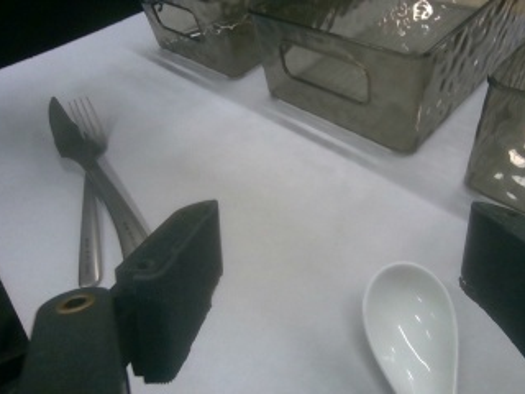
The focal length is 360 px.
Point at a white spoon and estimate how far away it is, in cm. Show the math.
Pixel: (412, 327)
Endpoints: (365, 327), (456, 327)
Apparent span = 456 - 365 = 91 px
Actual span ≈ 4.2 cm
Distance = focal length × actual span / apparent span = 360 × 4.2 / 91 = 16.6 cm
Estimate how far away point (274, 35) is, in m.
0.268
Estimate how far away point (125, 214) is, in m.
0.247
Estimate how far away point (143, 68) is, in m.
0.394
